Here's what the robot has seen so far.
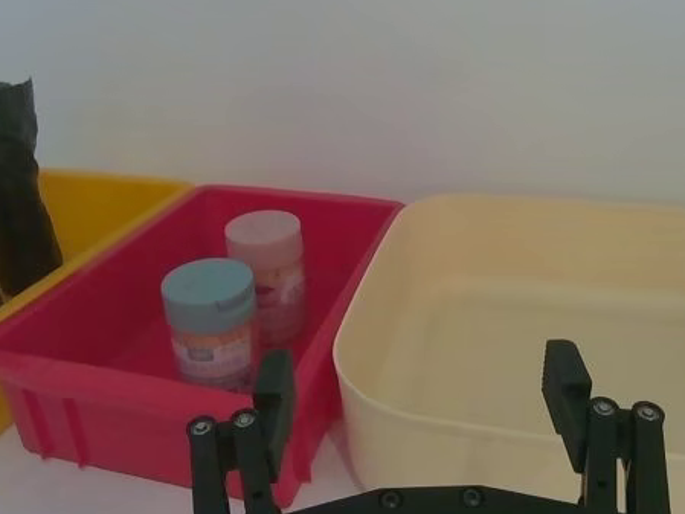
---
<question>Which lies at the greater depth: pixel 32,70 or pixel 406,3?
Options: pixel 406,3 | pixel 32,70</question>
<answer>pixel 32,70</answer>
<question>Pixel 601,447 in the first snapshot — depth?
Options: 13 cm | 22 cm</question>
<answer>13 cm</answer>
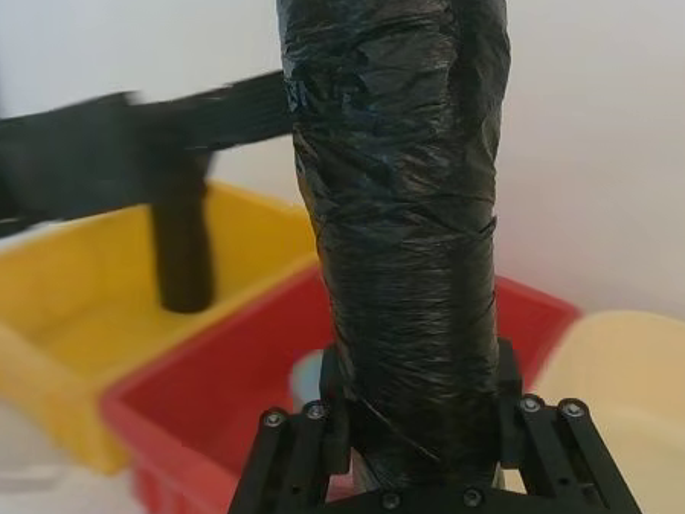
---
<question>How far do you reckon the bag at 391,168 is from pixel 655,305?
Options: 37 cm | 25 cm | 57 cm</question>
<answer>37 cm</answer>
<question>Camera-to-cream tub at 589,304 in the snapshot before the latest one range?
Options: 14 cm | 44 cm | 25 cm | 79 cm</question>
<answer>44 cm</answer>
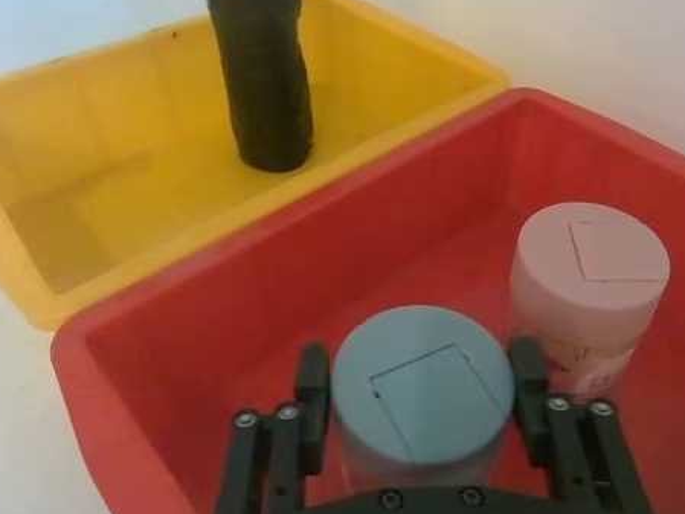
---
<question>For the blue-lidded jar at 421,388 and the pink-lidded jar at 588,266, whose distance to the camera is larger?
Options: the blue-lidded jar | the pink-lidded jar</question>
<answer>the pink-lidded jar</answer>
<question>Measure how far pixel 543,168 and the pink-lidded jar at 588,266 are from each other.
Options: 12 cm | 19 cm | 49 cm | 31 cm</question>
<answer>12 cm</answer>
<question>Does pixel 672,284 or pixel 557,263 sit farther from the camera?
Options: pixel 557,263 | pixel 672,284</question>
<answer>pixel 672,284</answer>
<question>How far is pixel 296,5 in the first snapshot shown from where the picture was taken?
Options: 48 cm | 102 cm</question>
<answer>48 cm</answer>
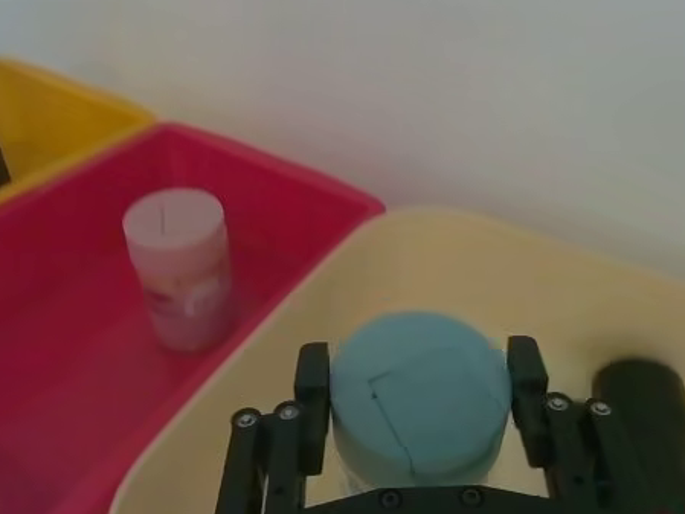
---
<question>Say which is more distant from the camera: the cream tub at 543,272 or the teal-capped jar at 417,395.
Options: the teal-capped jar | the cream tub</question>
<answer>the cream tub</answer>
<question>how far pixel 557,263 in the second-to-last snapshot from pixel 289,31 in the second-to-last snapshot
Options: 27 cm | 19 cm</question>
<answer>19 cm</answer>
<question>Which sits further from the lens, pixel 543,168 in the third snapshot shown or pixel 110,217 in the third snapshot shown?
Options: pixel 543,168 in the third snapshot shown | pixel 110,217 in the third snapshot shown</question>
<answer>pixel 110,217 in the third snapshot shown</answer>
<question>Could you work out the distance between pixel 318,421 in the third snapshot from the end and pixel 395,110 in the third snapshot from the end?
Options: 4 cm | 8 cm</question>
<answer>8 cm</answer>
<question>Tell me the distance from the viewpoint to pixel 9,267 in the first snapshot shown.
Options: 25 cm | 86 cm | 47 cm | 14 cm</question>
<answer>47 cm</answer>
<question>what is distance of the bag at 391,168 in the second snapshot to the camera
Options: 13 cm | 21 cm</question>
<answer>13 cm</answer>
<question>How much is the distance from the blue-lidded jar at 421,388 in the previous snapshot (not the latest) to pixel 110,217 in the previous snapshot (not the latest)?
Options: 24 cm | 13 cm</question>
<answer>24 cm</answer>
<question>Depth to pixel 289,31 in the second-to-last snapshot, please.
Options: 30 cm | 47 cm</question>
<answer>30 cm</answer>
